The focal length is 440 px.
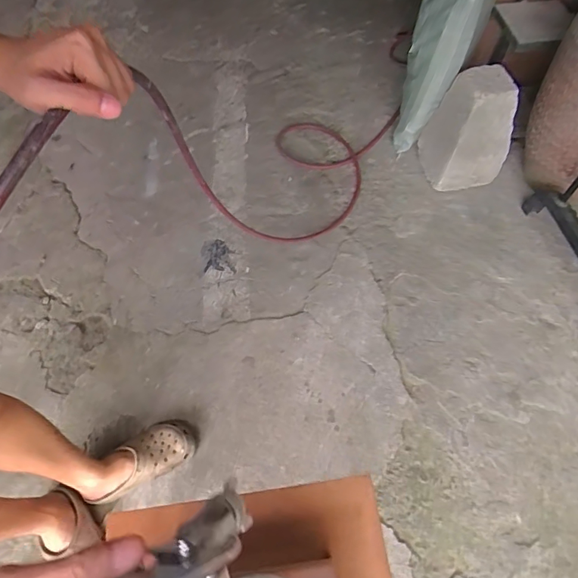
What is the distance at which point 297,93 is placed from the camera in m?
1.665

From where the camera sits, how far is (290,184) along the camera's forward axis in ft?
4.598

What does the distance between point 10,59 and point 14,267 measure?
1111 mm

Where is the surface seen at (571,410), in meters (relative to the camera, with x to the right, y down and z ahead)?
(0.671, 0.290, 1.056)

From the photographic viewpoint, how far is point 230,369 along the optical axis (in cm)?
111.5

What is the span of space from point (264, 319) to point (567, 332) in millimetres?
793

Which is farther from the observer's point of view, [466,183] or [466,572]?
[466,183]

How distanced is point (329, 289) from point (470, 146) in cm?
57.7

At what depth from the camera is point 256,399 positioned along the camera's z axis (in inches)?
41.80

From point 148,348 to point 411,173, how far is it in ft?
3.196

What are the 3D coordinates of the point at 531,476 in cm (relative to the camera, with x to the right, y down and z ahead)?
(53.8, 41.5, 98.4)

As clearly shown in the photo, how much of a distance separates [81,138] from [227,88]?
55.1cm

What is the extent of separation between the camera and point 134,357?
1136 millimetres

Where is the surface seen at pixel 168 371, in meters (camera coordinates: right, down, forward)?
(-0.304, 0.208, 1.118)

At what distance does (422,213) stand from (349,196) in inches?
9.00

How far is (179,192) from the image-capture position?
4.506 feet

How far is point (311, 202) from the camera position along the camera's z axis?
1.367 m

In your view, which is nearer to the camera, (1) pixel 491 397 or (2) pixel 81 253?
(1) pixel 491 397

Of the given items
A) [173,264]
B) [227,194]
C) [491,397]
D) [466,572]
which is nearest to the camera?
[466,572]

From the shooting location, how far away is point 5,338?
116.9 centimetres

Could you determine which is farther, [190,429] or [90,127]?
[90,127]

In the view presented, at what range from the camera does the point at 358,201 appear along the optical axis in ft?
4.559

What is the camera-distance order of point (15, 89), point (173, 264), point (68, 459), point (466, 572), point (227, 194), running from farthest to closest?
point (227, 194)
point (173, 264)
point (466, 572)
point (68, 459)
point (15, 89)
